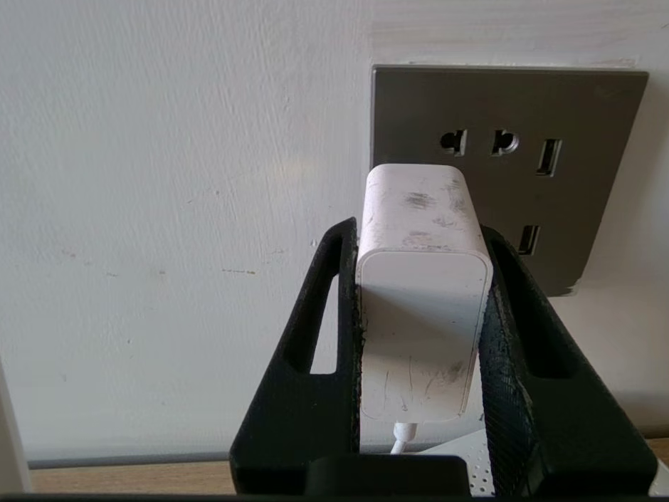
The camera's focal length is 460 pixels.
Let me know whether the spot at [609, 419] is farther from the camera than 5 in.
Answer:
No
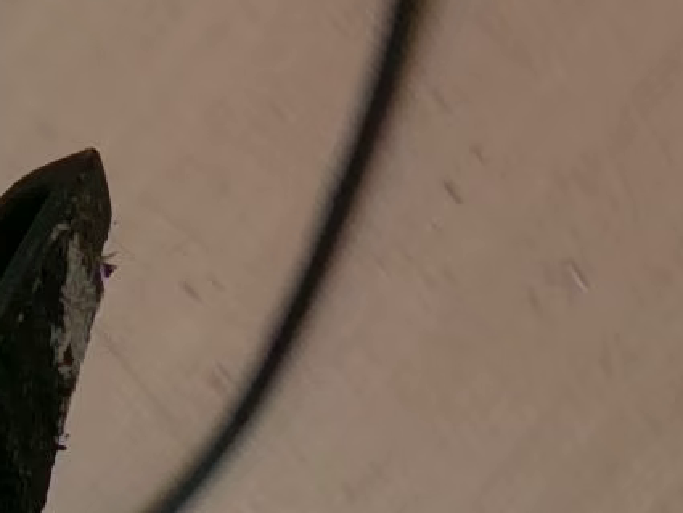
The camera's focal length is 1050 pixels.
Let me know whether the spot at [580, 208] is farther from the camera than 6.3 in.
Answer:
Yes
